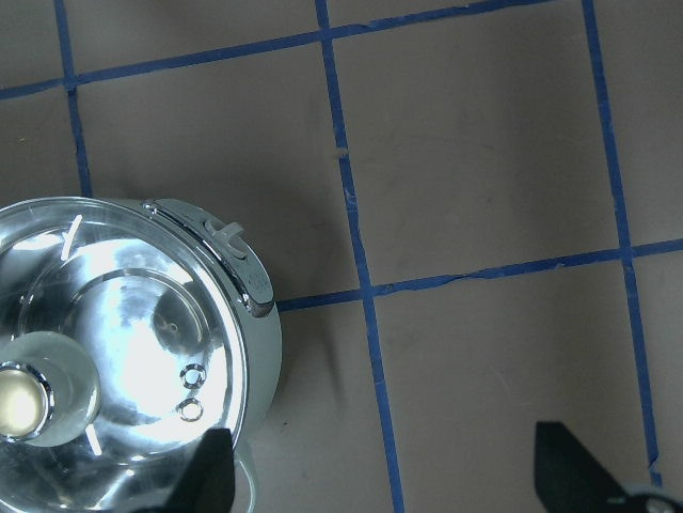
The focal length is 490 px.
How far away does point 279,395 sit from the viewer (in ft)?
1.497

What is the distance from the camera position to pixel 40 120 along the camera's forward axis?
46.0cm

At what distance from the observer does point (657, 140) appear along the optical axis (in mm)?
436

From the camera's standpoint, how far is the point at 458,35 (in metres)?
0.442

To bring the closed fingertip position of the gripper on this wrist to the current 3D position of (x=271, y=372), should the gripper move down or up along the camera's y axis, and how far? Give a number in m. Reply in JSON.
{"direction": "down", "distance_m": 0.033}

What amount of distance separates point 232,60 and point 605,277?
390mm

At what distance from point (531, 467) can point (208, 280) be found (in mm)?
335

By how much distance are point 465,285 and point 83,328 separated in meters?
0.334

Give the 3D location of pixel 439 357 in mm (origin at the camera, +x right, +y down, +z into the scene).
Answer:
(83, 95, 449)

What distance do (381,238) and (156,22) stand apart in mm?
287

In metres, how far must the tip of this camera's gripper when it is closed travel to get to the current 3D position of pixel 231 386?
0.196

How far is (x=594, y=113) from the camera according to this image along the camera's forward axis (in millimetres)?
438

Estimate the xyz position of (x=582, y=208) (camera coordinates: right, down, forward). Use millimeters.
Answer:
(209, -40, 440)

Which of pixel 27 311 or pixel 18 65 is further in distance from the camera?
pixel 18 65

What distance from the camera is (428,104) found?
0.444m

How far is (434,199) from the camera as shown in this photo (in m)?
0.446

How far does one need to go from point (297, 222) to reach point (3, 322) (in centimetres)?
25.1

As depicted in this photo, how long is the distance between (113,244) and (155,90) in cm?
15.7

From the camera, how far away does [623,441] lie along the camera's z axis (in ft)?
1.449

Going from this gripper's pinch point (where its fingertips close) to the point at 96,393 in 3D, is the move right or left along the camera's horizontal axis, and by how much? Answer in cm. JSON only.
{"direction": "left", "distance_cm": 16.7}

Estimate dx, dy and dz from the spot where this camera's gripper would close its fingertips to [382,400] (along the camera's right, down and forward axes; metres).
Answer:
(0.021, 0.075, 0.293)

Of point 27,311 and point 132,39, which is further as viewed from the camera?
point 132,39

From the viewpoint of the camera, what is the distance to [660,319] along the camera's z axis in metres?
0.438

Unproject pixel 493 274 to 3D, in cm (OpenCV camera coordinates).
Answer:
(13.1, 1.9, 44.5)
